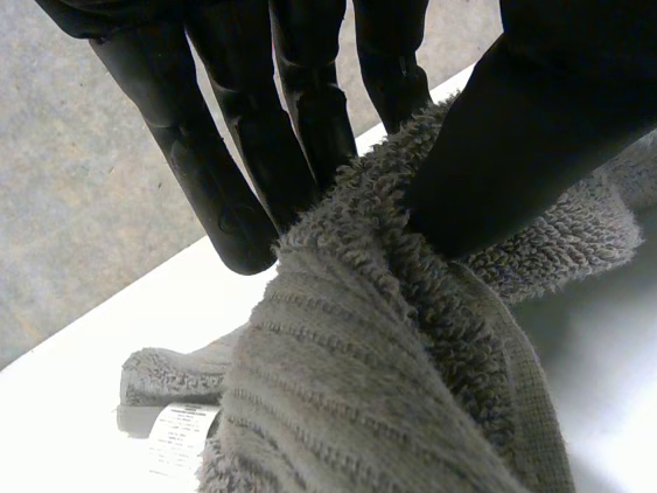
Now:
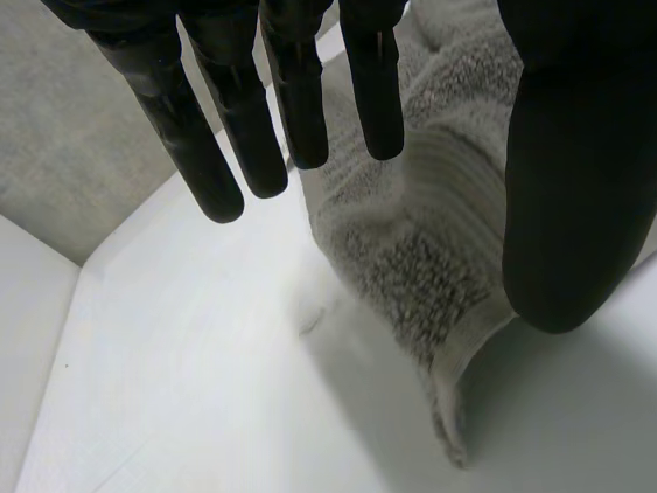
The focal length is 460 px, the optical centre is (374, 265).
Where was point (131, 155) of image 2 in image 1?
[70, 275]
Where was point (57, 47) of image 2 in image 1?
[18, 169]
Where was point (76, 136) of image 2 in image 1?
[16, 251]
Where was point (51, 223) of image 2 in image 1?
out of view
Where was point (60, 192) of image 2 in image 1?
out of view
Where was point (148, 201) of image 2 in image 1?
[77, 322]
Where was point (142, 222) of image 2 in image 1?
[61, 348]
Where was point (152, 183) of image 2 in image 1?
[87, 304]
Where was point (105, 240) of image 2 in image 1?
[21, 357]
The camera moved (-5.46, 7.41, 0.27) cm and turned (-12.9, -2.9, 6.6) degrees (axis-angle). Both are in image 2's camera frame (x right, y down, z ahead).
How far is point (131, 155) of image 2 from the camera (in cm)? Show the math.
In image 1: (70, 275)
Lens distortion: small
With the camera's turn undone = (70, 275) rotated by (12.9, 2.9, -6.6) degrees = (96, 205)
Parallax in y = 205 - 155 = 50 px
Pixels from centre = 205 - 265 = -60 px
Depth = (focal length * move down - pixels from centre * move ahead) / parallax = (460 * 7.41 - (-60) * 0.27) / 50 = (3408.6 - (-16.2)) / 50 = 3424.8 / 50 = 68.5 cm
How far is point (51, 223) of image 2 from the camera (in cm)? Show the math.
In image 1: out of view, so can't triangulate
Estimated depth ≈ 66.6 cm
